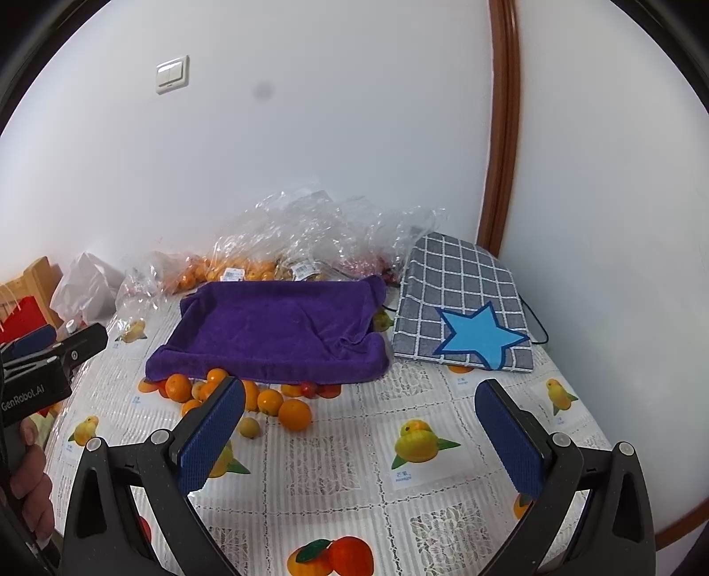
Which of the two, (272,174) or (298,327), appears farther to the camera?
(272,174)

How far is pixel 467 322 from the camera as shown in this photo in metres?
0.440

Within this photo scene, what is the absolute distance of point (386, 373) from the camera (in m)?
0.381

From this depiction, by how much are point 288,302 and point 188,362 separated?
22.1 cm

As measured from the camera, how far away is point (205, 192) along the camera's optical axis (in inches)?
21.26

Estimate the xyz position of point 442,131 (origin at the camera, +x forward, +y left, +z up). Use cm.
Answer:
(54.6, -19.9, 41.2)

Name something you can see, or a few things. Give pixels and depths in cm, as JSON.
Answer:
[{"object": "blue star", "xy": [481, 336], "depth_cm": 41.0}]

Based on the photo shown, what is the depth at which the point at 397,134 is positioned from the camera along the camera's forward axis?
543 mm

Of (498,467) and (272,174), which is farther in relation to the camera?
(272,174)

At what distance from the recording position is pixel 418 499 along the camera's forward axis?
0.226 m

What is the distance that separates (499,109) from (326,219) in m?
0.519

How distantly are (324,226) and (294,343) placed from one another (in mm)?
271

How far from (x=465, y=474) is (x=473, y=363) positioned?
17.0cm

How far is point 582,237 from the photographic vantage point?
39.0 centimetres

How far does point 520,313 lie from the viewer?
0.442m

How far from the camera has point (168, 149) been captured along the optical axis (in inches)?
18.01

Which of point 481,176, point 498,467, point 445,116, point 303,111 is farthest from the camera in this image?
point 481,176

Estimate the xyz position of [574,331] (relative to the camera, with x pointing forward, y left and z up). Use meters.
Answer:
(0.429, -0.440, -0.060)
